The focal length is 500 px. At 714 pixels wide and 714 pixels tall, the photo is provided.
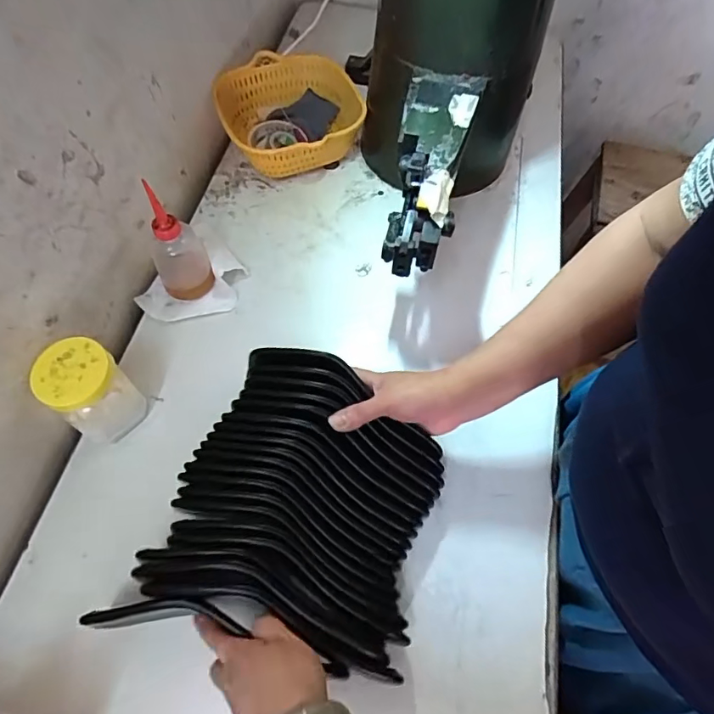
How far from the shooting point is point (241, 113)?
0.797m

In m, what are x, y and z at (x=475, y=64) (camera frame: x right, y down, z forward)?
(0.140, -0.349, 0.581)

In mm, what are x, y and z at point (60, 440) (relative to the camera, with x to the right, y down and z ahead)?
(-317, 88, 538)

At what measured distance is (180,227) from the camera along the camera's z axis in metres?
0.571

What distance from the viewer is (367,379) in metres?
0.515

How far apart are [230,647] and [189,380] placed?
0.304m

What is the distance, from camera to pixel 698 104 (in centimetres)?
105.5

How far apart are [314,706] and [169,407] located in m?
0.355

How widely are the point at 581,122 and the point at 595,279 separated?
94.6 centimetres

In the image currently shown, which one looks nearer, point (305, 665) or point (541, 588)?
point (305, 665)

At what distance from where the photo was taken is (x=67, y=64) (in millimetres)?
444

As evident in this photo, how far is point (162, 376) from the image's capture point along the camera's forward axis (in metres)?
0.593

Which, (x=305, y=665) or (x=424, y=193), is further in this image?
(x=424, y=193)

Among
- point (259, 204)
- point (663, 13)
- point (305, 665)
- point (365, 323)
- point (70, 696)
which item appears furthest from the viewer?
point (663, 13)

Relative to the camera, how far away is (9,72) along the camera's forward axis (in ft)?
1.276

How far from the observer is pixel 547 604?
0.487 m

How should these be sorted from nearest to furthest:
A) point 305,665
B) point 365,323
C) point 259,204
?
point 305,665
point 365,323
point 259,204

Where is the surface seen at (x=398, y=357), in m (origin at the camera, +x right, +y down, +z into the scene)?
(0.052, 0.000, 0.616)

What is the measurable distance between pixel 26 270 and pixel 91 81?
0.197 metres

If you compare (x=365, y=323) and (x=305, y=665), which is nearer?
(x=305, y=665)

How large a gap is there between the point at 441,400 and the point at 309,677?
0.243m

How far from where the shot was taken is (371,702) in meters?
0.453

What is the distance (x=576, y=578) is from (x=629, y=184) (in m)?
0.842
